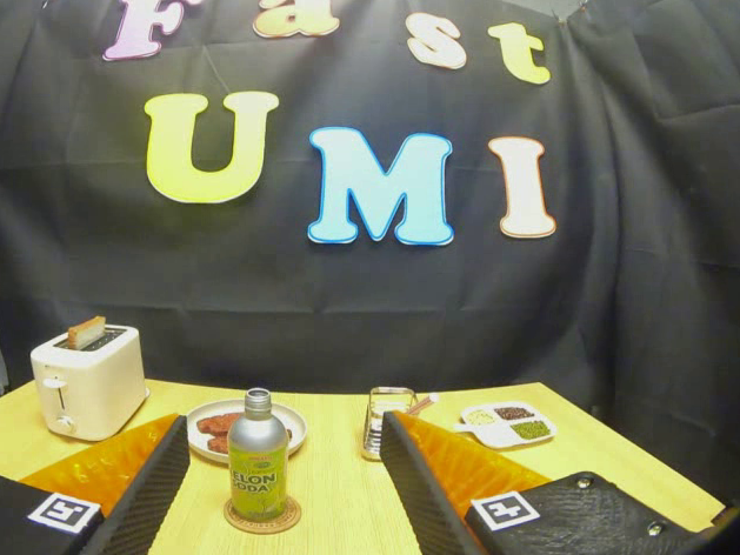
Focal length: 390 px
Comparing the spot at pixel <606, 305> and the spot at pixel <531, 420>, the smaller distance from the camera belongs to the spot at pixel <531, 420>.
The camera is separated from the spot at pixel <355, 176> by 33.4 inches.
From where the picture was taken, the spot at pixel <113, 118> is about 29.7 inches away.
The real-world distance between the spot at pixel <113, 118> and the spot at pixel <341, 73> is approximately 24.1 inches.
